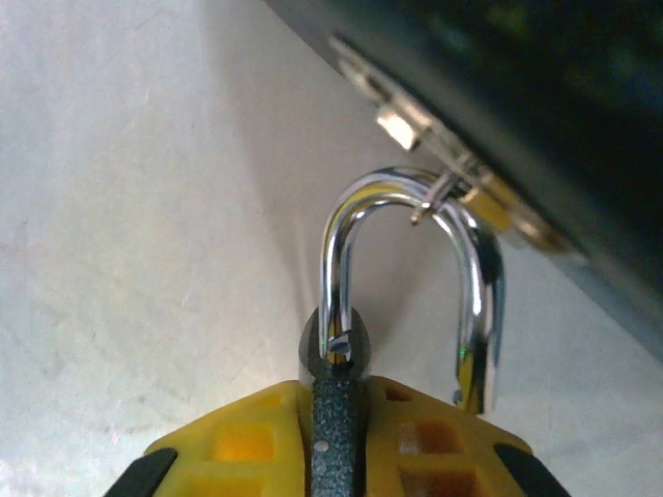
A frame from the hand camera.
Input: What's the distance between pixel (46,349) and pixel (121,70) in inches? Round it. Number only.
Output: 4
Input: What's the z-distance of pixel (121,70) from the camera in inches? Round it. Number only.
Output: 4
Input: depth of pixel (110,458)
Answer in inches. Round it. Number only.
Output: 5
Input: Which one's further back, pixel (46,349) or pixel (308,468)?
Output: pixel (46,349)
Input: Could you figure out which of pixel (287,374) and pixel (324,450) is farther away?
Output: pixel (287,374)
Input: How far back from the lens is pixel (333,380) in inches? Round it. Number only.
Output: 3
